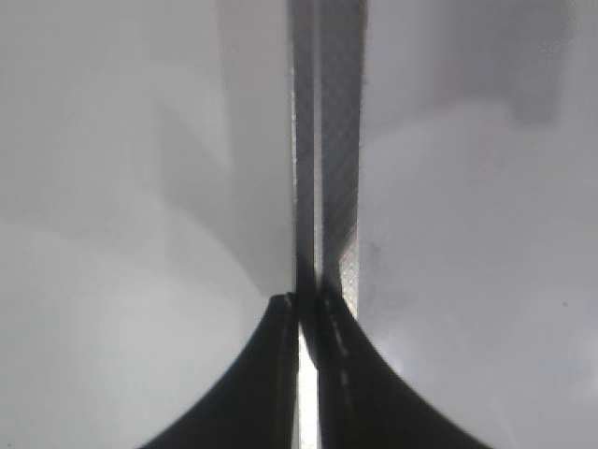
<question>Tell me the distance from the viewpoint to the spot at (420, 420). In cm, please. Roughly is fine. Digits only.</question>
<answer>7</answer>
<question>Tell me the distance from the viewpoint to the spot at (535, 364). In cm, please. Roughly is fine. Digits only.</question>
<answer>15</answer>
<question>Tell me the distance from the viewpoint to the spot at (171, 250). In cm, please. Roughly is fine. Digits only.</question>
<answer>13</answer>
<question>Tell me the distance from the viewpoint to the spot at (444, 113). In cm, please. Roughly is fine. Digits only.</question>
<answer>12</answer>
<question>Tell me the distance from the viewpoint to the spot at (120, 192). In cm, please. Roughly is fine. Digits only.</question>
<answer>13</answer>
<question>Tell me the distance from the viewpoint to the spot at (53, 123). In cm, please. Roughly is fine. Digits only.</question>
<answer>12</answer>
